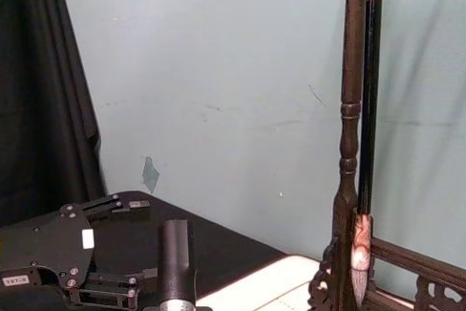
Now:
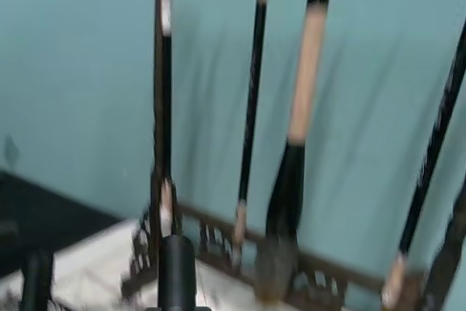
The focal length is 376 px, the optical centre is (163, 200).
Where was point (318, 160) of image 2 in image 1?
out of view
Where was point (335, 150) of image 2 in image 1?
out of view
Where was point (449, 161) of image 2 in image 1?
out of view
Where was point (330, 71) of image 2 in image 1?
out of view
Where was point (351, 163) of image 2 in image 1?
out of view
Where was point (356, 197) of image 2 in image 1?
out of view
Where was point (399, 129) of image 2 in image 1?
out of view
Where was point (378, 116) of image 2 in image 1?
out of view
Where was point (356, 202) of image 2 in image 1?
out of view
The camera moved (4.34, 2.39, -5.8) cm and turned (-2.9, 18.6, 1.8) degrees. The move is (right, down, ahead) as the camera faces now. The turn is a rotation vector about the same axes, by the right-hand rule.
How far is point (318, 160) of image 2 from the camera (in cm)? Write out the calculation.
Match in image 1: out of view, so can't triangulate
Depth by eye ≈ 39.3 cm
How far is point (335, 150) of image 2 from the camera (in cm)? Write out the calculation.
Match in image 1: out of view, so can't triangulate
Depth by eye ≈ 37.9 cm
